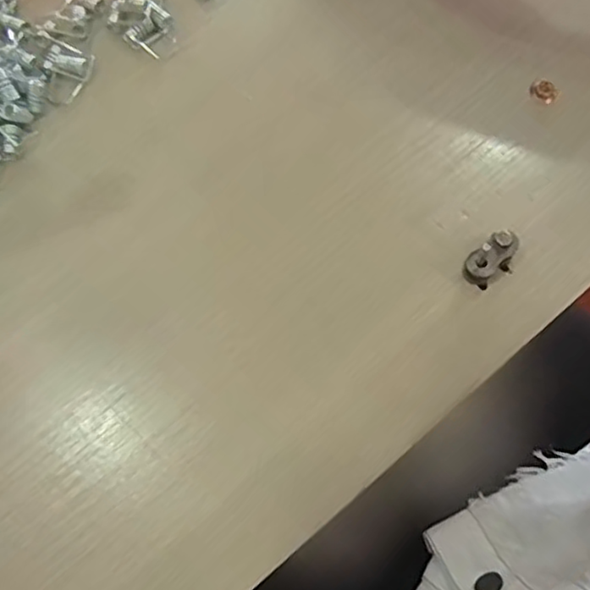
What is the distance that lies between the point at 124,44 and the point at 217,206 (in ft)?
0.308

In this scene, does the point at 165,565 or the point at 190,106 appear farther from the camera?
the point at 190,106

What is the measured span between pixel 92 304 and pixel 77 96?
10.0 cm

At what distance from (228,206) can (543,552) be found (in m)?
0.229

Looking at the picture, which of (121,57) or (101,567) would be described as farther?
(121,57)

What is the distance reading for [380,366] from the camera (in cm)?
25.4

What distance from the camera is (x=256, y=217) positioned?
27.3cm

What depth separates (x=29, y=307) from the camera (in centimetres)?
26.7

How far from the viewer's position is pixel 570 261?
0.847 feet

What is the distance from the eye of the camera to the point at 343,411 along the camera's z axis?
0.830 feet

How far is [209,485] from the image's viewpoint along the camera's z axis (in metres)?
0.251

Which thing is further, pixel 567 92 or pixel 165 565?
pixel 567 92

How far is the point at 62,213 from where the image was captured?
28.0 centimetres

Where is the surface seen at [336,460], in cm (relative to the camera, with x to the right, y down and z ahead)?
(1.6, 6.3, 25.0)

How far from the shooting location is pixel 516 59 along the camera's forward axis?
11.31 inches

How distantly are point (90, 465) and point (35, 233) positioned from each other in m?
0.100

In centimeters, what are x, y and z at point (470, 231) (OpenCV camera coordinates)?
(7.3, -2.7, 26.5)

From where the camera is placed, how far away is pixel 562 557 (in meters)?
0.315

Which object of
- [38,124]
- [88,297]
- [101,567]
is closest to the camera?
[101,567]

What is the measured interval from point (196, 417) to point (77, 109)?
15.0cm

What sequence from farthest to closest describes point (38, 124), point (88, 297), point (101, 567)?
point (38, 124)
point (88, 297)
point (101, 567)

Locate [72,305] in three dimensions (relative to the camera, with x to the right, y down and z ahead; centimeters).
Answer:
(-8.9, 0.4, 26.6)

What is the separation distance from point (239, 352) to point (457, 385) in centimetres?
8.6
